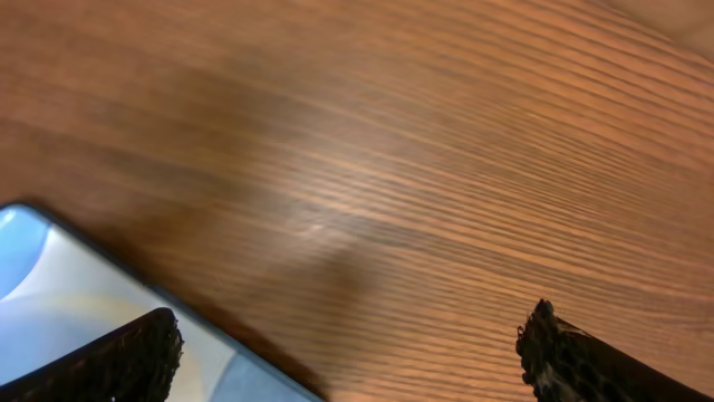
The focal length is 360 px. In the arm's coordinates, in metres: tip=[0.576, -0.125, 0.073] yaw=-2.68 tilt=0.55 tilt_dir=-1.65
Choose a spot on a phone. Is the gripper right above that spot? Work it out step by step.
Phone: at (73, 294)
Where the gripper would land: (306, 275)
Gap right in the picture ≈ -0.092 m
Gap up in the picture ≈ -0.003 m
Picture right, in the arm's axes = (cos(yaw), sin(yaw)) = (cos(-2.68), sin(-2.68)) = (-0.895, -0.445)
Picture up, in the arm's axes = (-sin(yaw), cos(yaw)) = (0.445, -0.895)
Move = gap right * picture right + gap up * picture up = -0.092 * (-0.895, -0.445) + (-0.003) * (0.445, -0.895) = (0.081, 0.044) m
Target = tip + move = (0.576, -0.125) + (0.081, 0.044) = (0.657, -0.081) m
Length of the move = sqrt(0.081^2 + 0.044^2) = 0.092 m
Lined up (within 0.02 m)? 0.092 >= 0.02, so no
